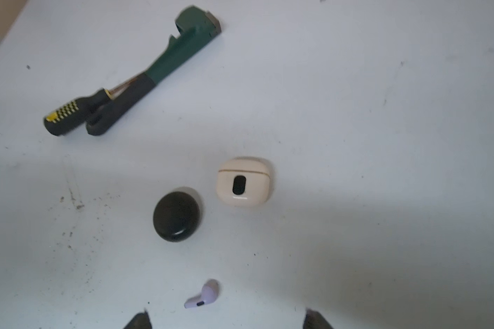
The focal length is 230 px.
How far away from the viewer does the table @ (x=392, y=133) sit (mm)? 234
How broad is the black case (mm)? 49
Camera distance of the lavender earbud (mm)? 216
